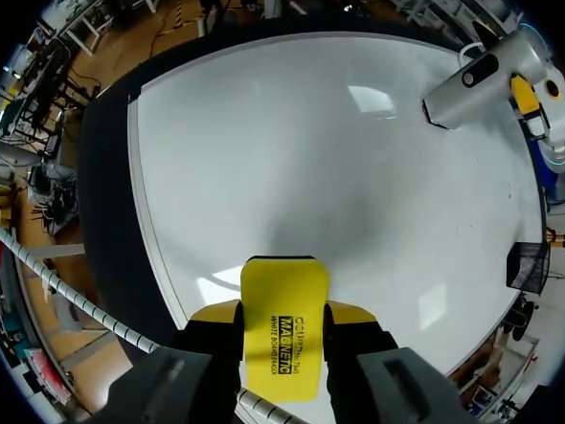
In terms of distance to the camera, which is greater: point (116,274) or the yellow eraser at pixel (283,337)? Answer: point (116,274)
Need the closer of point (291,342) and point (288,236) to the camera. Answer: point (291,342)
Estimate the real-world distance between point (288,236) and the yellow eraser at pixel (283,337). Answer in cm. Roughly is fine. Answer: 10 cm
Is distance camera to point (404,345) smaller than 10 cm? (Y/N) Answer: N
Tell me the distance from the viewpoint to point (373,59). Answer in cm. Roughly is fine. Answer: 20 cm
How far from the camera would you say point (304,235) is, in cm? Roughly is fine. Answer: 18 cm
